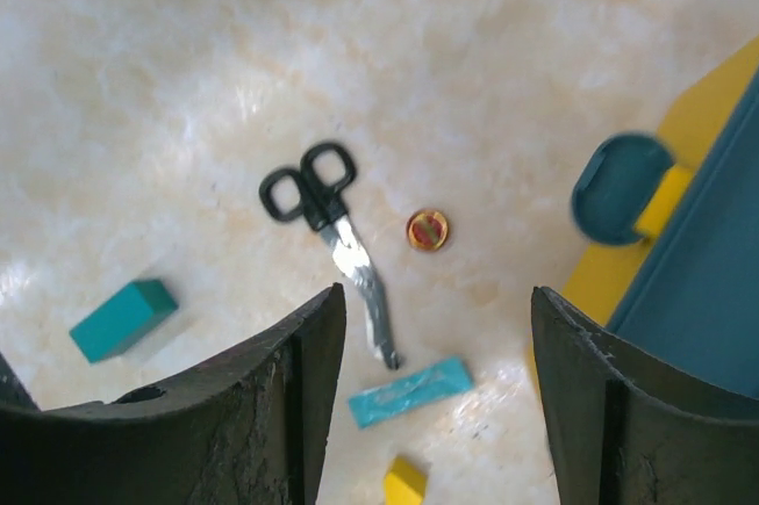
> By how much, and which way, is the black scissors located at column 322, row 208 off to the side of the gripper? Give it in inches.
Left: 3.0 inches
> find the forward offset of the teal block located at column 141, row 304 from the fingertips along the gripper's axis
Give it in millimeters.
76 millimeters
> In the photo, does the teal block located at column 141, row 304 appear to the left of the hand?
Yes
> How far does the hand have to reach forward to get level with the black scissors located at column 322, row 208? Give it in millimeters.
131 millimeters
